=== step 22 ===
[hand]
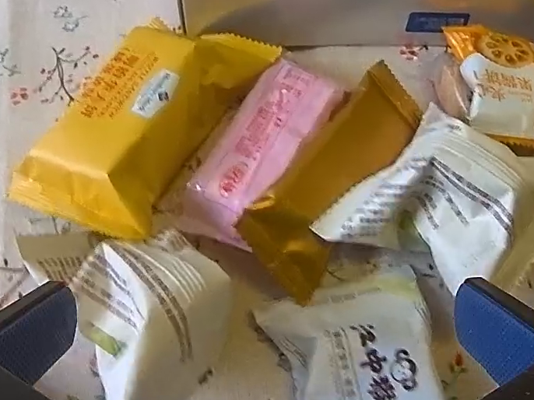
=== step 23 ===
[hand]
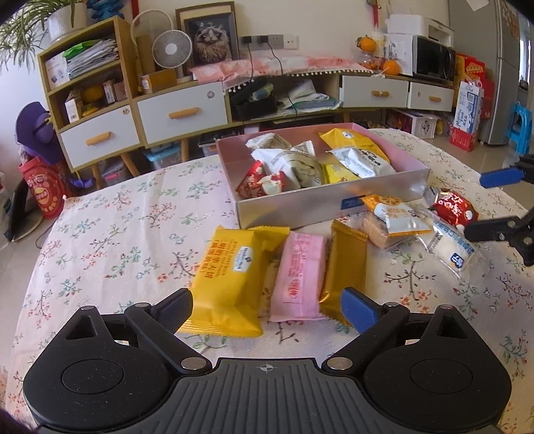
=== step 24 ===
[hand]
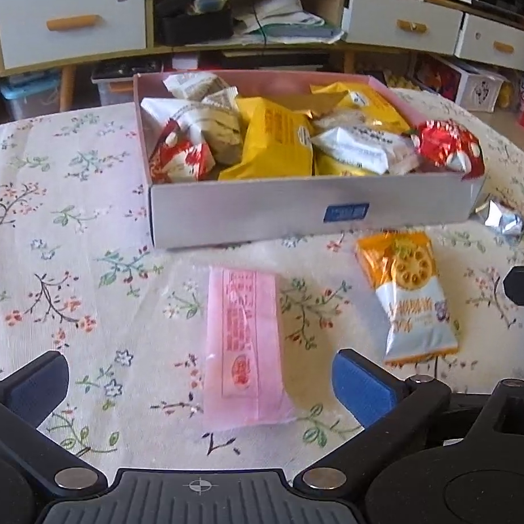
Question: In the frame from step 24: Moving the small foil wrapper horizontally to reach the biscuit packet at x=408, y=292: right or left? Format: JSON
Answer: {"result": "left"}

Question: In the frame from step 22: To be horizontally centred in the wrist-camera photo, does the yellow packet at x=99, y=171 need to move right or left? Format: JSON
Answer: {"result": "right"}

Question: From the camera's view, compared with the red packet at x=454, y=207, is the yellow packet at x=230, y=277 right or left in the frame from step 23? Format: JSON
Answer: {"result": "left"}

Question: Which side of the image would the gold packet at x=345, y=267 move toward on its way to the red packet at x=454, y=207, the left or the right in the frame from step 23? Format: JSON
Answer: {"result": "right"}

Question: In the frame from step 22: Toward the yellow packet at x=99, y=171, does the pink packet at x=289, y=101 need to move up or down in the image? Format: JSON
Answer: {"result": "down"}

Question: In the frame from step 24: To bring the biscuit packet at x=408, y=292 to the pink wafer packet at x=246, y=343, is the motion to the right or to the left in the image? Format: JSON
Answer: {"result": "left"}

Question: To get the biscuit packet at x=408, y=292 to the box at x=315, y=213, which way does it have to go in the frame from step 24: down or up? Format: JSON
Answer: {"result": "up"}

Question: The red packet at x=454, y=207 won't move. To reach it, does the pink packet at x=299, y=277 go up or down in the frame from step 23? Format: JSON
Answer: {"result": "up"}

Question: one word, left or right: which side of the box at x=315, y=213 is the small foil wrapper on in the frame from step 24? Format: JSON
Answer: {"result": "right"}

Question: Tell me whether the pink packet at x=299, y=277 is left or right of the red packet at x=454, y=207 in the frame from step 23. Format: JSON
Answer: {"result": "left"}

